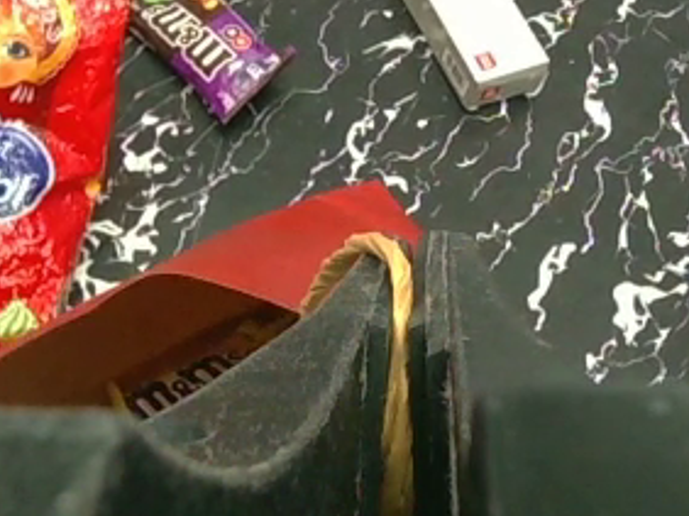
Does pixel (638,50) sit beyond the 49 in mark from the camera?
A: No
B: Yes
A

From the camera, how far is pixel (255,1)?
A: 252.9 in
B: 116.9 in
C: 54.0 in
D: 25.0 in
D

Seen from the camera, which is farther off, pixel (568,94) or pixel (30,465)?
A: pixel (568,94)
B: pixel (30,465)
A

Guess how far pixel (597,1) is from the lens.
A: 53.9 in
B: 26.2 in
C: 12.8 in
B

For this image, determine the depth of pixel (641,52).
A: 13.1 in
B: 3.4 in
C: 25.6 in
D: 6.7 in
C

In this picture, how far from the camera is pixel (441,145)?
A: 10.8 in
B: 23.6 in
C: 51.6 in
B

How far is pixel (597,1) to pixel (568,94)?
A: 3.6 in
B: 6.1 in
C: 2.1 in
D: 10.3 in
A

